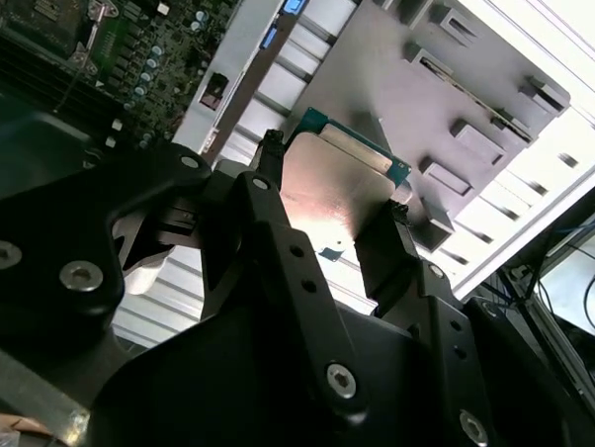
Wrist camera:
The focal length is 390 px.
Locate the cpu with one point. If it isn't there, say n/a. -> <333, 183>
